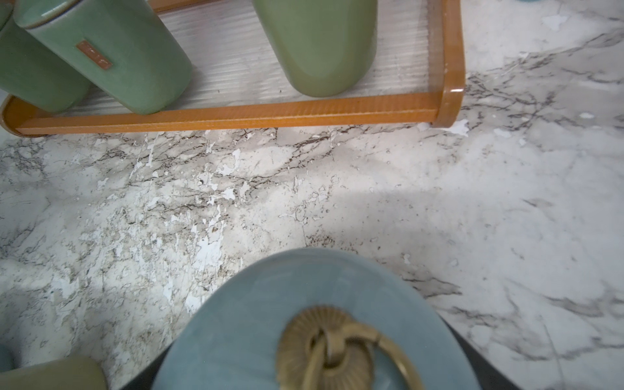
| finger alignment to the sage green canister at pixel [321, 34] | 3 mm right and 108 mm up. |
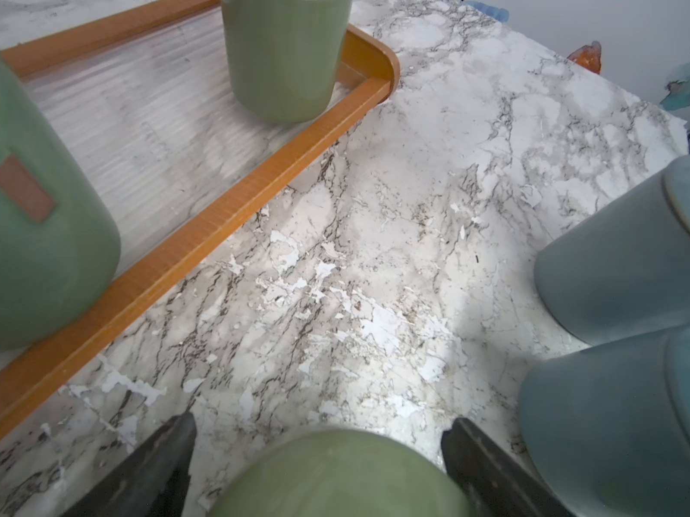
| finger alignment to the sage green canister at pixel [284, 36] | 16 mm left and 117 mm up. |
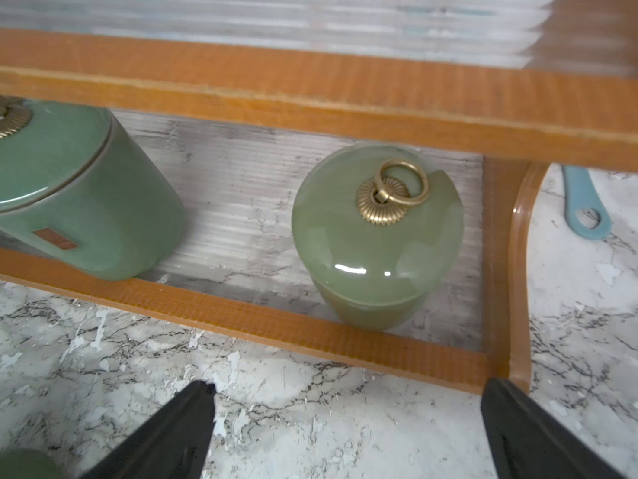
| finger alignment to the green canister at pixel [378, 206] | 14 mm right and 45 mm up. |
